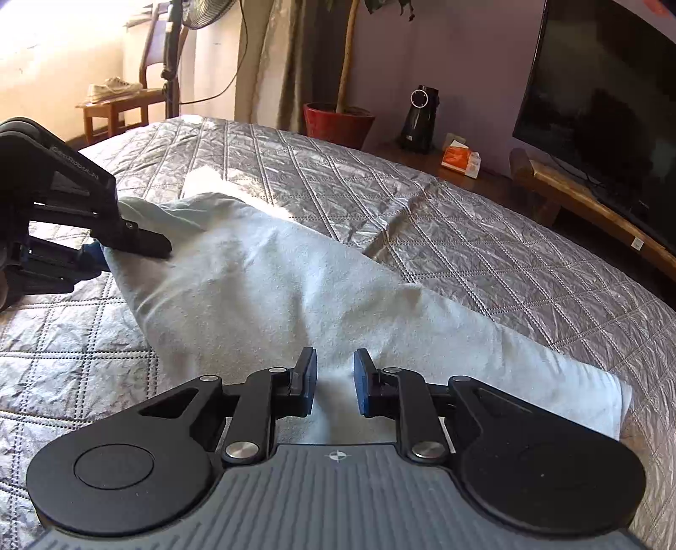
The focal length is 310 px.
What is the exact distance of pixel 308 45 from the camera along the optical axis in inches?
37.76

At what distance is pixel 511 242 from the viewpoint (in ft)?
1.168

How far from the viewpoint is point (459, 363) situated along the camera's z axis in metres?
0.179

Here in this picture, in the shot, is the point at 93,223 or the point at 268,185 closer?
the point at 93,223

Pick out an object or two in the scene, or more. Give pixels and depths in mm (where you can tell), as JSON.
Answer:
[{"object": "television", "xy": [609, 106]}, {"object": "pale blue garment", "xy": [271, 292], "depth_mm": 180}, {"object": "grey quilted bedspread", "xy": [486, 254], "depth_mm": 321}, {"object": "red plant pot", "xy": [338, 125], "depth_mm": 934}]

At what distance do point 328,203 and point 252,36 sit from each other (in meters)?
1.058

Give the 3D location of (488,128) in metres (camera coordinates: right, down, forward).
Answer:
(0.611, -0.632, 1.066)

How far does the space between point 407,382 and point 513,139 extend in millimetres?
1317

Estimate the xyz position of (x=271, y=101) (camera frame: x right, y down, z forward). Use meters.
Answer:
(-0.253, -0.702, 1.055)

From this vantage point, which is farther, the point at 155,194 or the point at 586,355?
the point at 155,194

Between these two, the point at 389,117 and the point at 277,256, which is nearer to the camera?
the point at 277,256

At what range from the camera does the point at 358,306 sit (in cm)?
18.1

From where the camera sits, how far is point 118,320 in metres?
0.183

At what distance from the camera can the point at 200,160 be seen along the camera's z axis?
410mm

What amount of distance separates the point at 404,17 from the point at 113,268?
1405 millimetres

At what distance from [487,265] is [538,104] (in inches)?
32.20

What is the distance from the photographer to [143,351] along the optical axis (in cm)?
17.0

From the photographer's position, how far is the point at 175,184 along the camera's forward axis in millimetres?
345
